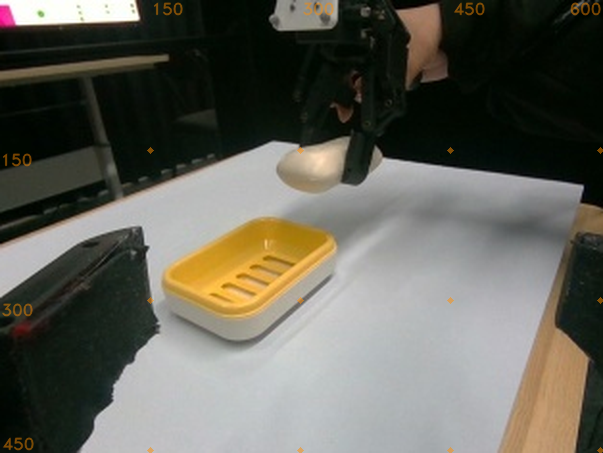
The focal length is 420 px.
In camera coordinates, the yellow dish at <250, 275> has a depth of 36.0 cm.
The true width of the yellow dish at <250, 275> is 13.6 cm.
